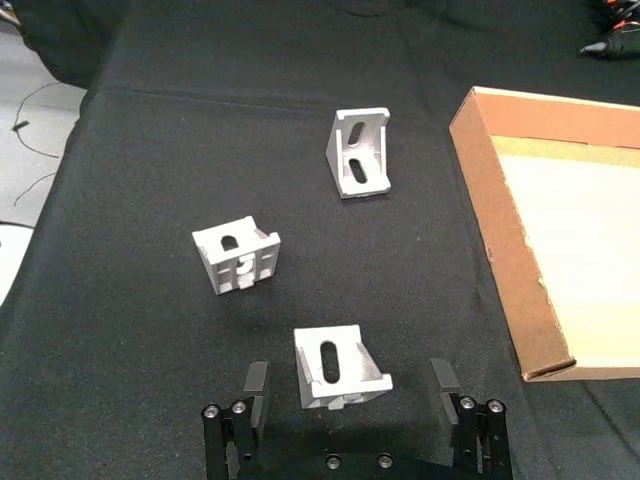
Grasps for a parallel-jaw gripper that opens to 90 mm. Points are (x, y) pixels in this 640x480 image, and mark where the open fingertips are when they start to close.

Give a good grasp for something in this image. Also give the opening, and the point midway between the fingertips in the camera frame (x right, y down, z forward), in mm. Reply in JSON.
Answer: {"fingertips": [[309, 159], [398, 147]], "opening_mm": 67, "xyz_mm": [25, -60, 269]}

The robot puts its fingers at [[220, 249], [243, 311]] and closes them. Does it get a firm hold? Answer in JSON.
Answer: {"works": true}

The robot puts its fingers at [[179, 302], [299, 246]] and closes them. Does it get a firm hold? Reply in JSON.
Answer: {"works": true}

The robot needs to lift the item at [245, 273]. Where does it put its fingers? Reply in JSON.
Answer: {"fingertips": [[177, 289], [305, 262]]}

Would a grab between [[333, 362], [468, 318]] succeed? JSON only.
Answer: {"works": false, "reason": "finger_hits_object"}

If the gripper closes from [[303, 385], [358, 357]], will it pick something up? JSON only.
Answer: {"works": false, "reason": "too_narrow"}

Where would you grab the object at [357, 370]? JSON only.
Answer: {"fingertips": [[275, 366], [386, 357]]}

